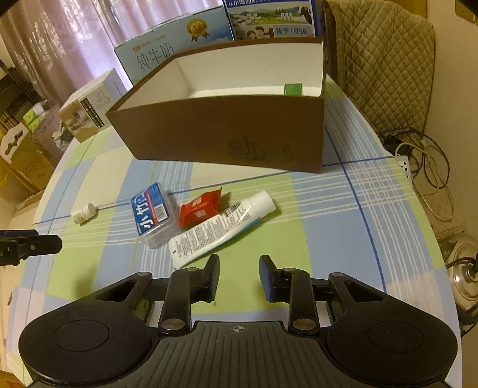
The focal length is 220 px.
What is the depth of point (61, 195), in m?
0.427
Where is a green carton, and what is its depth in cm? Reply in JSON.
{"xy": [293, 89], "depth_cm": 31.3}
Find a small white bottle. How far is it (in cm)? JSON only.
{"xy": [84, 213], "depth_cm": 33.7}
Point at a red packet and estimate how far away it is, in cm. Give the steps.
Location: (200, 209)
Endpoints: (179, 219), (220, 198)
Apparent size = sqrt((220 - 179)^2 + (219 - 198)^2) = 46 px
True size: about 5.9 cm
Depth = focal length * true size / apparent size = 220 * 5.9 / 46 = 28.2 cm
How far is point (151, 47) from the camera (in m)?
0.394
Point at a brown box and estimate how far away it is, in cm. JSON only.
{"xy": [226, 128], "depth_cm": 26.9}
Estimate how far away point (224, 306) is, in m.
0.219
